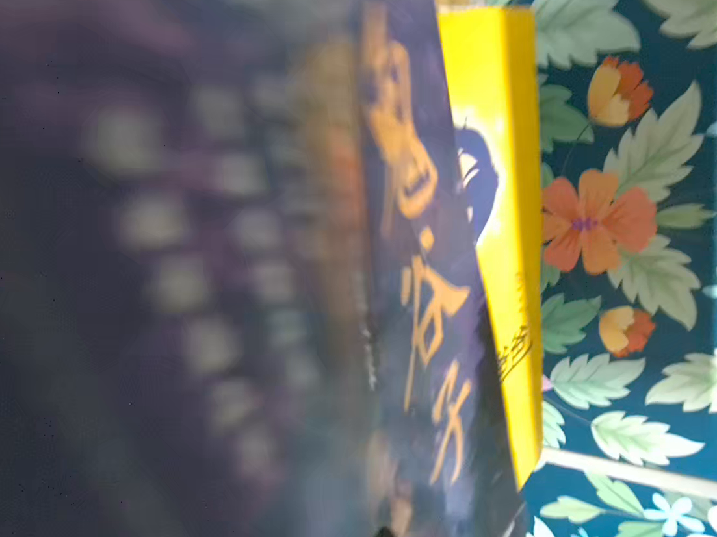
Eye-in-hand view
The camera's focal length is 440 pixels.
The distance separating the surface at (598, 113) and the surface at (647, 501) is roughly 29.7 centimeters.
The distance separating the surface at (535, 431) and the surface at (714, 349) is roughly 17.2 centimeters.
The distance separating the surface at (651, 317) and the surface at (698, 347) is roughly 3.3 centimeters.
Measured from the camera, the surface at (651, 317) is 32.6 centimeters away.
